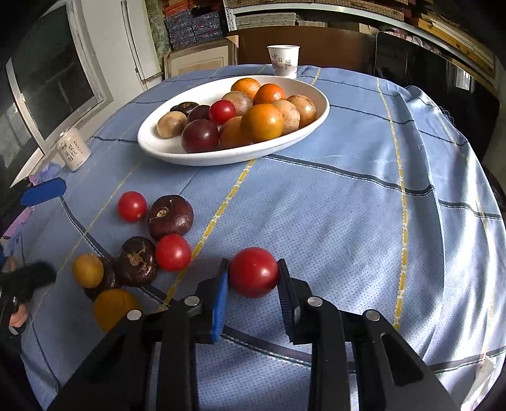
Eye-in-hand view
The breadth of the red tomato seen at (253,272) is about 2.8 centimeters.
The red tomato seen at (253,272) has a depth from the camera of 10.2 centimeters.
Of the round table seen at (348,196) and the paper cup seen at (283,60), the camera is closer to the round table.
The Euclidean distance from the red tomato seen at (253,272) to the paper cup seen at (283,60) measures 43.8 centimeters.
